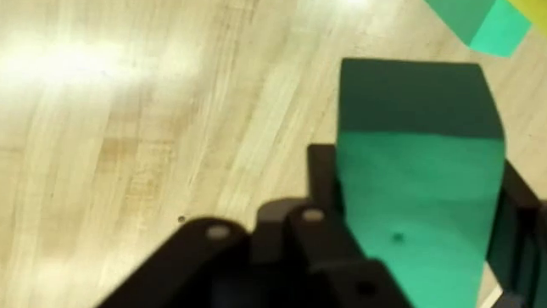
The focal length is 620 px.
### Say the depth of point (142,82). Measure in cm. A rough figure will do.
44 cm.

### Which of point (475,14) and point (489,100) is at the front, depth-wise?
Point (489,100).

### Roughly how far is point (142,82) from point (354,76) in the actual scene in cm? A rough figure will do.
30 cm.

